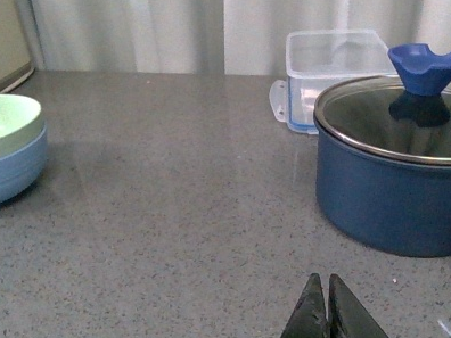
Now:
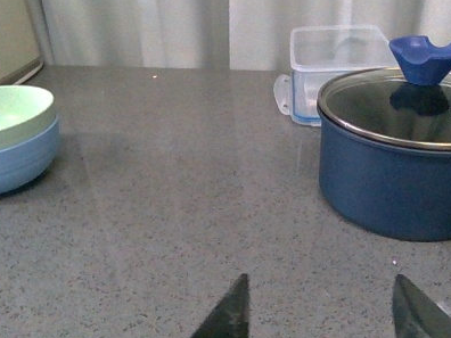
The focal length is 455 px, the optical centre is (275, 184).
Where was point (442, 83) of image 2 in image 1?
[442, 91]
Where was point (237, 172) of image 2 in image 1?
[231, 183]
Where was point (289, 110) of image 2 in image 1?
[285, 118]
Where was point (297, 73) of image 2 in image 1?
[293, 79]
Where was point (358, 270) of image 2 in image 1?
[356, 288]
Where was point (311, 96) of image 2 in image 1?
[308, 102]
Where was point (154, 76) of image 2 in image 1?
[147, 82]
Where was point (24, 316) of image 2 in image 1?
out of view
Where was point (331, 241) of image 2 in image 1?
[329, 257]
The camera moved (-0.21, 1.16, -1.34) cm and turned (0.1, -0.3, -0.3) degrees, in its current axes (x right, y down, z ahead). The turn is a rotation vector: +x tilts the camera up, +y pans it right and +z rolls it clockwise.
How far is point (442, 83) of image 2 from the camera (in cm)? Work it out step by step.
Same point in image 1: (442, 91)
Lens distortion: small
Corrected for the turn = (442, 91) rotated by (-0.1, 0.3, 0.3) degrees = (445, 93)
Disparity in y = 93 - 83 = 10 px
Pixels from centre = 93 - 184 = -91 px
Depth = (focal length · move down - pixels from centre · move ahead) / disparity = (455 · 1.16 - (-91) · (-1.34)) / 10 = (527.8 - 121.94) / 10 = 405.86 / 10 = 40.6 cm
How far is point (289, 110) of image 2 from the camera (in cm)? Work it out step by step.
Same point in image 1: (285, 118)
Lens distortion: small
Corrected for the turn = (285, 118) rotated by (-0.1, 0.3, 0.3) degrees = (288, 119)
Disparity in y = 119 - 110 = 9 px, too small to triangulate
Depth by eye ≈ 58.3 cm
